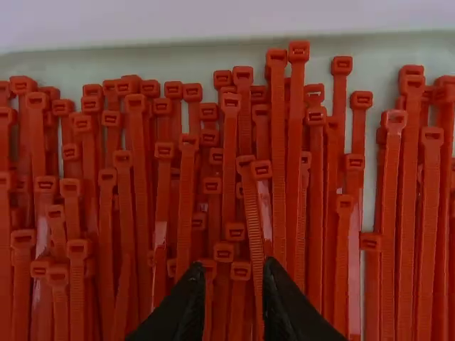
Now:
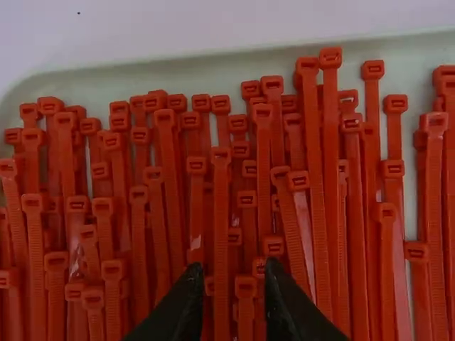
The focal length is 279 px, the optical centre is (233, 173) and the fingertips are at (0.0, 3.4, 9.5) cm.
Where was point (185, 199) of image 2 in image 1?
[153, 184]
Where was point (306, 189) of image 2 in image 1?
[269, 178]
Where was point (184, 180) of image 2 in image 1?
[152, 164]
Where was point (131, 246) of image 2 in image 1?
[97, 226]
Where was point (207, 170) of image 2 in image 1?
[175, 156]
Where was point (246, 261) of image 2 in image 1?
[209, 246]
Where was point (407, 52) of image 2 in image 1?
[375, 51]
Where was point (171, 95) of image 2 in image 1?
[144, 80]
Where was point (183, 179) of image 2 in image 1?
[151, 163]
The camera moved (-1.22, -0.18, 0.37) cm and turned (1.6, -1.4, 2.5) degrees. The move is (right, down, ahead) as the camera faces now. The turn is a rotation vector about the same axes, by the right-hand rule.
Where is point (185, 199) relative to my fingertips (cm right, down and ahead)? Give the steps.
Same point in image 1: (153, 184)
Lens distortion: small
Corrected for the turn = (153, 184) rotated by (-1.6, 1.4, -2.5) degrees = (161, 195)
Disparity in x = 161 - 185 = -24 px
Pixels from centre = 161 - 233 = -72 px
Depth = (focal length × move right - pixels from centre × move ahead) / disparity = (279 × (-1.22) - (-72) × 0.37) / (-24) = (-340.38 - (-26.64)) / (-24) = -313.74 / (-24) = 13.1 cm
Right of the camera = (x - centre x) × depth / focal length = (185 - 233) × 13.1 / 279 = -2.3 cm
Down from the camera = (y - centre y) × depth / focal length = (199 - 173) × 13.1 / 279 = 1.2 cm
From the fingertips = (right, down, depth) - fingertips = (-2.3, 1.2, 13.1) - (0.0, 3.4, 9.5) = (-2.3, -2.2, 3.6) cm
Is that point where the fingertips would close? no
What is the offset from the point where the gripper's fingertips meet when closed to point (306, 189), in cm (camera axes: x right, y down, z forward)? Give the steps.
Same point in image 1: (269, 178)
Lens distortion: small
Corrected for the turn = (269, 178) rotated by (-1.6, 1.4, -2.5) degrees = (276, 184)
Disparity in x = 276 - 306 = -30 px
Pixels from centre = 276 - 233 = 43 px
Depth = (focal length × move right - pixels from centre × move ahead) / disparity = (279 × (-1.22) - 43 × 0.37) / (-30) = (-340.38 - 15.91) / (-30) = -356.29 / (-30) = 11.9 cm
Right of the camera = (x - centre x) × depth / focal length = (306 - 233) × 11.9 / 279 = 3.1 cm
Down from the camera = (y - centre y) × depth / focal length = (189 - 173) × 11.9 / 279 = 0.7 cm
From the fingertips = (right, down, depth) - fingertips = (3.1, 0.7, 11.9) - (0.0, 3.4, 9.5) = (3.1, -2.7, 2.4) cm
Is that point where the fingertips would close? no
